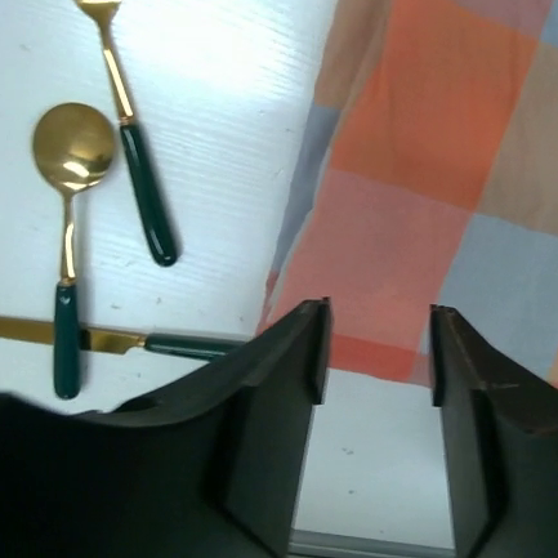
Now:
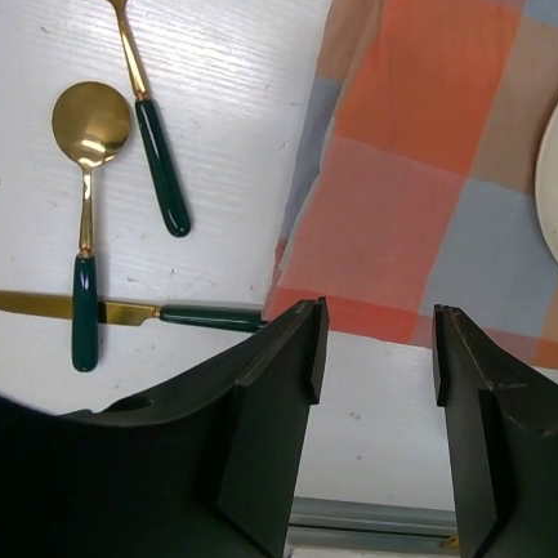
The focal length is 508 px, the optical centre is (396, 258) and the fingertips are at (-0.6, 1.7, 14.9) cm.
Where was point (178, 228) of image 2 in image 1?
[164, 256]
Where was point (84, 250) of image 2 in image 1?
[65, 276]
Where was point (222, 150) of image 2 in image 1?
[211, 176]
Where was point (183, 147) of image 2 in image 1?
[170, 173]
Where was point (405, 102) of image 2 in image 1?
[408, 133]
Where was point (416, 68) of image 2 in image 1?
[421, 98]
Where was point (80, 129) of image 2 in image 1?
[62, 152]
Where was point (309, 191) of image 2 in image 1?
[303, 224]
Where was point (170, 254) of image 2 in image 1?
[157, 282]
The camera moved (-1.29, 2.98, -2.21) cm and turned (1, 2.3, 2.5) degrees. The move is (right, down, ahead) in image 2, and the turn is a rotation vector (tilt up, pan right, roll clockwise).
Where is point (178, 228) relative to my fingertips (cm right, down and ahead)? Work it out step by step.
Match in image 1: (164, 256)
Lens distortion: small
Without the rotation = (164, 256) rotated by (-1, -2.3, -2.5) degrees = (139, 276)
Parallax in y = 276 - 228 = 48 px
Pixels from centre = 276 - 258 = 18 px
Depth = (focal length * move down - pixels from centre * move ahead) / parallax = (508 * 2.98 - 18 * (-2.21)) / 48 = (1513.84 - (-39.78)) / 48 = 1553.62 / 48 = 32.4 cm
Right of the camera = (x - centre x) * depth / focal length = (178 - 396) * 32.4 / 508 = -13.9 cm
Down from the camera = (y - centre y) * depth / focal length = (228 - 258) * 32.4 / 508 = -1.9 cm
Offset = (right, down, depth) - fingertips = (-13.9, -1.9, 32.4) - (-0.6, 1.7, 14.9) = (-13.3, -3.6, 17.5) cm
Would closing now pinch that exact spot? no
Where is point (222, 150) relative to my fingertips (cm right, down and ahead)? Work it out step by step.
Match in image 1: (211, 176)
Lens distortion: small
Without the rotation = (211, 176) rotated by (-1, -2.3, -2.5) degrees = (185, 193)
Parallax in y = 193 - 150 = 43 px
Pixels from centre = 193 - 258 = -65 px
Depth = (focal length * move down - pixels from centre * move ahead) / parallax = (508 * 2.98 - (-65) * (-2.21)) / 43 = (1513.84 - 143.65) / 43 = 1370.19 / 43 = 31.9 cm
Right of the camera = (x - centre x) * depth / focal length = (222 - 396) * 31.9 / 508 = -10.9 cm
Down from the camera = (y - centre y) * depth / focal length = (150 - 258) * 31.9 / 508 = -6.8 cm
Offset = (right, down, depth) - fingertips = (-10.9, -6.8, 31.9) - (-0.6, 1.7, 14.9) = (-10.3, -8.5, 17.0) cm
Would closing now pinch that exact spot? no
